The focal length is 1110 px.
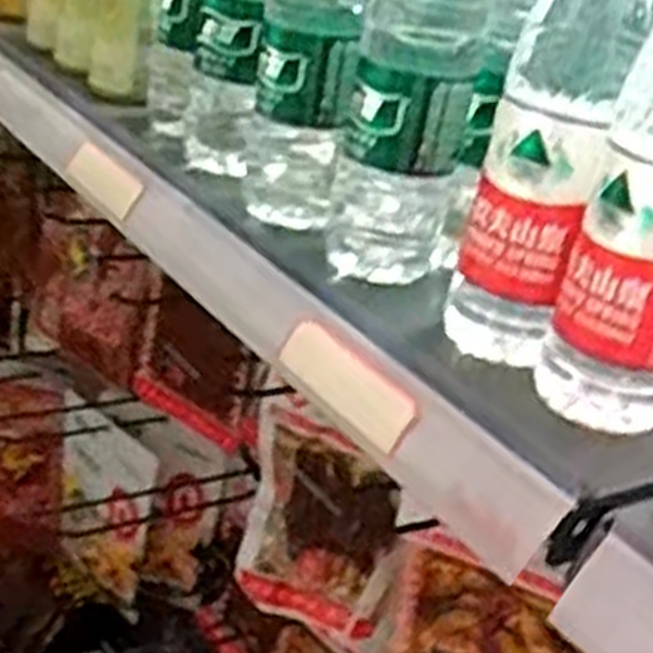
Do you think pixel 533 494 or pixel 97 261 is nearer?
pixel 533 494

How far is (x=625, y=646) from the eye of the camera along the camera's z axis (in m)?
0.429

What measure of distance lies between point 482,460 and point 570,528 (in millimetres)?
47

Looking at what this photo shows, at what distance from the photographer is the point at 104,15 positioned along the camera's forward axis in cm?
83.6

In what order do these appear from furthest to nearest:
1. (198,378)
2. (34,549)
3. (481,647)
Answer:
(34,549) > (198,378) > (481,647)

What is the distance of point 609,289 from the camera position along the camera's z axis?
1.590 feet

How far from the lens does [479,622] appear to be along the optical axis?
768 millimetres

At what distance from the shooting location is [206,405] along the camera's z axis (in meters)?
1.178

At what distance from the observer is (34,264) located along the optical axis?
4.118 feet

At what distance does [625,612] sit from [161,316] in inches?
30.24

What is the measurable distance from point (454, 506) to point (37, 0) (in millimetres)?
638

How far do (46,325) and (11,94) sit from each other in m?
0.527

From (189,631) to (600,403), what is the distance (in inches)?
37.86

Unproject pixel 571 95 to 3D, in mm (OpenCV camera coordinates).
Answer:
(107, -101, 492)

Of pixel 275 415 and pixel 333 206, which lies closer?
pixel 333 206

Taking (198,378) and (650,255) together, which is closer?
(650,255)

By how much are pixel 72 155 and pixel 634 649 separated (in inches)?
20.94

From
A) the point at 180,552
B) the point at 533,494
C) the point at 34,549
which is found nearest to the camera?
the point at 533,494

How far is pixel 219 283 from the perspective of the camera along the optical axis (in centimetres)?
69.4

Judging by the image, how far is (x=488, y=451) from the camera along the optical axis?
48.6cm

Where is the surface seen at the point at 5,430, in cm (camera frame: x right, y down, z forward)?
(-38.8, 12.6, 131.3)

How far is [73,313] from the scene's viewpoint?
4.178 feet

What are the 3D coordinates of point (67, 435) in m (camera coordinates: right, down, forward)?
(-0.301, 0.126, 1.268)
